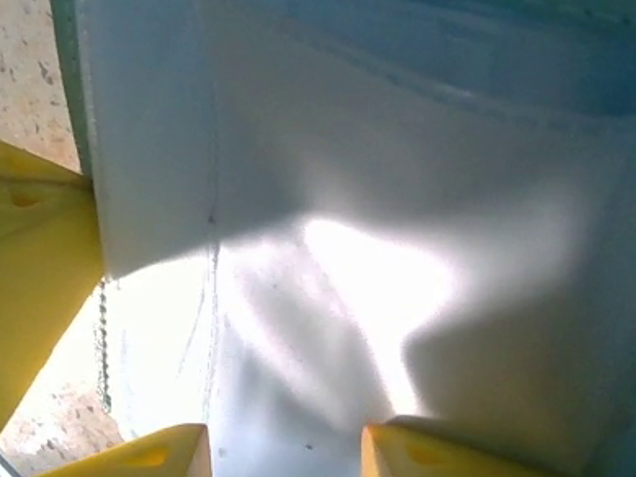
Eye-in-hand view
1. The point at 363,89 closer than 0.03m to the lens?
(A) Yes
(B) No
B
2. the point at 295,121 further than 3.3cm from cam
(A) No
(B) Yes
B
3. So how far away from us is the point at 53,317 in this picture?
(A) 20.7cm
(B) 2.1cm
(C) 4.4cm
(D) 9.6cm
D
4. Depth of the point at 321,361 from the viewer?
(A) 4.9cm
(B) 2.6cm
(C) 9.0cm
C
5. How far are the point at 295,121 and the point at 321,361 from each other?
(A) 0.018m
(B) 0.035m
B
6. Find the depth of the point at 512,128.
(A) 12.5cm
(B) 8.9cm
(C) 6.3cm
C
